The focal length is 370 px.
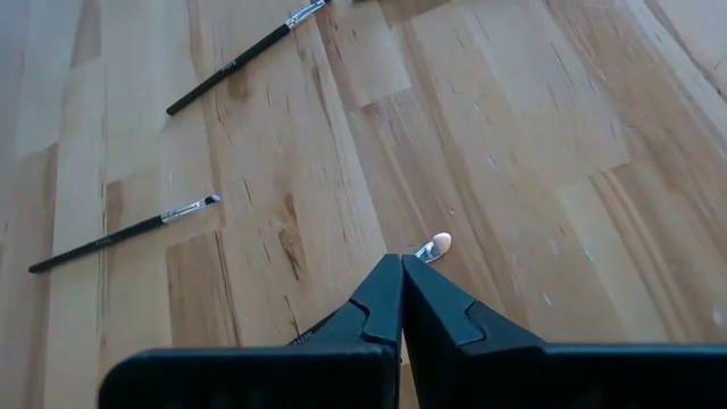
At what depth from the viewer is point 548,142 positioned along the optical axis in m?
0.193

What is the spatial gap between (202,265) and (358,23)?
186 millimetres

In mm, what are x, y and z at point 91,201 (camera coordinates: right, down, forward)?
(-198, -3, 259)

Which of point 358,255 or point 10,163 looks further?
point 10,163

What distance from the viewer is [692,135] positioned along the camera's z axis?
17.7 centimetres

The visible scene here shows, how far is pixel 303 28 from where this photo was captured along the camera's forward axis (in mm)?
258

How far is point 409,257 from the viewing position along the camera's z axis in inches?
4.18

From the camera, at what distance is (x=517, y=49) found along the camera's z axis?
0.213m

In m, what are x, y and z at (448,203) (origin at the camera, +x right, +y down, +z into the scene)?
(0.041, -0.001, 0.196)

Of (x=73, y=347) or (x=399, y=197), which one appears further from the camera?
(x=73, y=347)

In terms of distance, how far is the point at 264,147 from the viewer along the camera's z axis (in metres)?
0.236

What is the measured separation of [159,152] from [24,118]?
153 mm

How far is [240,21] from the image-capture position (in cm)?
27.6

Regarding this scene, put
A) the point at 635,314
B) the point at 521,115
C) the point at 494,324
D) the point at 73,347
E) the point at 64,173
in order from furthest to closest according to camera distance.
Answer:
the point at 64,173, the point at 73,347, the point at 521,115, the point at 635,314, the point at 494,324

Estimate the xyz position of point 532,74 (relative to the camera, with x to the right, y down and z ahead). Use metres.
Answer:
(0.091, -0.074, 0.207)

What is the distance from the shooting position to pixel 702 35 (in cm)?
19.0

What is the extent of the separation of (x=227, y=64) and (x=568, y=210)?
0.786 feet

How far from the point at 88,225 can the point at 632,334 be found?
327 millimetres

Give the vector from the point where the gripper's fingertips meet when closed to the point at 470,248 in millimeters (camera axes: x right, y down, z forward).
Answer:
(40, 3, 78)

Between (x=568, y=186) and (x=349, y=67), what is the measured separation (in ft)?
0.488

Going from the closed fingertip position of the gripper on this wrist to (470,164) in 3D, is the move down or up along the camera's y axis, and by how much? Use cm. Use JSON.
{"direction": "up", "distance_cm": 4.1}

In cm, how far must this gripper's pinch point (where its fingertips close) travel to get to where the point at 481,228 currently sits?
9.2

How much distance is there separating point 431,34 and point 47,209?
29.8cm

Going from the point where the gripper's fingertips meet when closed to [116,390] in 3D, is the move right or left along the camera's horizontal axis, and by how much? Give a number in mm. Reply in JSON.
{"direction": "left", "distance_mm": 35}

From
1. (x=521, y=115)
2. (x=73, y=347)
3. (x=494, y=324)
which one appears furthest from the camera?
(x=73, y=347)

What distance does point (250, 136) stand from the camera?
241 millimetres
